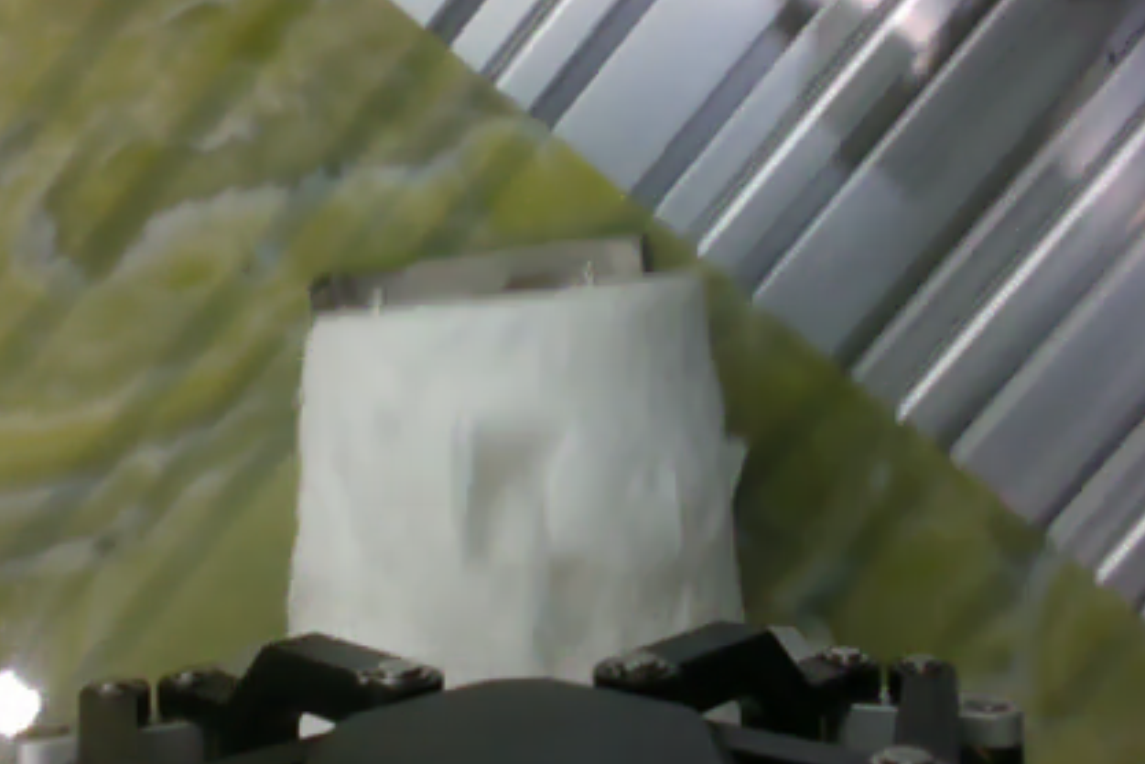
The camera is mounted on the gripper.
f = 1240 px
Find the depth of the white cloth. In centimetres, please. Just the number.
25.9

